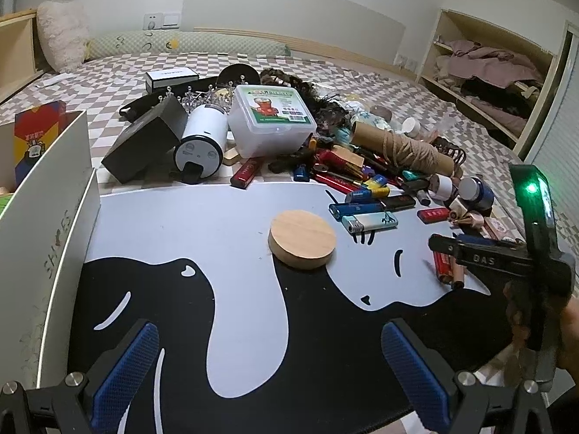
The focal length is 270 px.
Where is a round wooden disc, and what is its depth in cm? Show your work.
Position in the image: (302, 240)
Edges: (269, 229), (334, 251)
Size in pixels = sqrt((334 - 269)**2 + (251 - 229)**2) = 69 px
Physical size ~ 6.6 cm
Depth = focal length * physical size / size in pixels = 270 * 6.6 / 69 = 25.8 cm
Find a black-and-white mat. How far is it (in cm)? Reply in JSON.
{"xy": [226, 294], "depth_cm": 22.0}
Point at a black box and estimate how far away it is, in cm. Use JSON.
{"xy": [143, 141], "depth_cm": 27.0}
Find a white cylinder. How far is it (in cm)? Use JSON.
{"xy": [199, 137], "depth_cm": 29.1}
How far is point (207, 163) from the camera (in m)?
0.315
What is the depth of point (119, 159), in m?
0.279
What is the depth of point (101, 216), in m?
0.261
